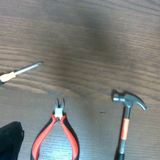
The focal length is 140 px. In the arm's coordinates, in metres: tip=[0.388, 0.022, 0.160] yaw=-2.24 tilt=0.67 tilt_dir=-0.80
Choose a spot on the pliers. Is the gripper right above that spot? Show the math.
Pliers: pixel (69, 135)
Where the gripper would land: (82, 118)
Error right in the picture ≈ -0.022 m
Error up in the picture ≈ -0.027 m
Picture right, in the arm's axes = (cos(yaw), sin(yaw)) = (cos(-2.24), sin(-2.24)) = (-0.620, -0.784)
Picture up, in the arm's axes = (-sin(yaw), cos(yaw)) = (0.784, -0.620)
Move = error right × picture right + error up × picture up = -0.022 × (-0.620, -0.784) + (-0.027) × (0.784, -0.620) = (-0.008, 0.034) m
New position = tip + move = (0.388, 0.022) + (-0.008, 0.034) = (0.380, 0.056) m
Length of the move = √((-0.008)² + 0.034²) = 0.035 m
Lined up (within 0.02 m)? 0.035 ≥ 0.02, so no
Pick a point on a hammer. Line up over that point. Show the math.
Hammer: pixel (127, 118)
Where the gripper would land: (82, 118)
Error right in the picture ≈ 0.079 m
Error up in the picture ≈ 0.001 m
Picture right, in the arm's axes = (cos(yaw), sin(yaw)) = (cos(-2.24), sin(-2.24)) = (-0.620, -0.784)
Picture up, in the arm's axes = (-sin(yaw), cos(yaw)) = (0.784, -0.620)
Move = error right × picture right + error up × picture up = 0.079 × (-0.620, -0.784) + 0.001 × (0.784, -0.620) = (-0.048, -0.063) m
New position = tip + move = (0.388, 0.022) + (-0.048, -0.063) = (0.340, -0.041) m
Length of the move = √((-0.048)² + (-0.063)²) = 0.079 m
Lined up already (within 0.02 m)? 0.079 ≥ 0.02, so no
